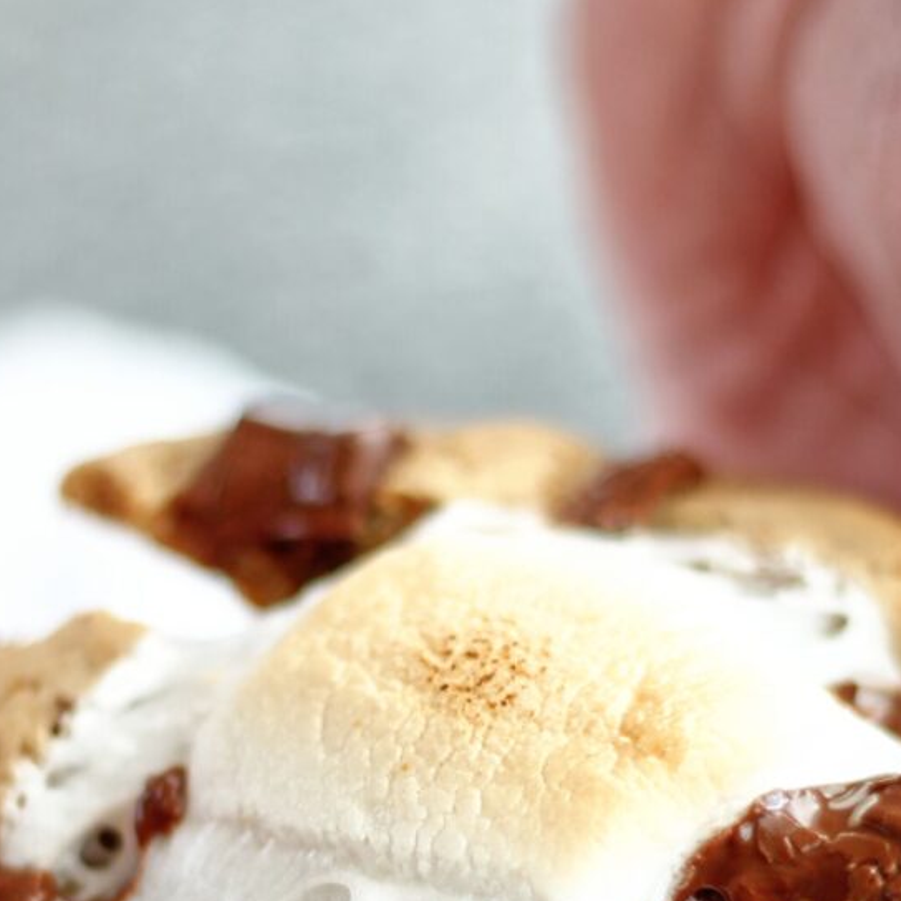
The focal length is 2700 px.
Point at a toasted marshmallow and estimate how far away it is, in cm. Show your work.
Location: (449, 764)
Edge pixels: (9, 858), (876, 628)
Span in the image = √((876 − 9)² + (858 − 628)²) = 897 px
Actual span ≈ 6.3 cm
Distance = focal length × actual span / span in the image = 2700 × 6.3 / 897 = 19.0 cm
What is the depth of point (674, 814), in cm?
17.9
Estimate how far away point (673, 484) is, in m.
0.235
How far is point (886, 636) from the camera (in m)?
0.212
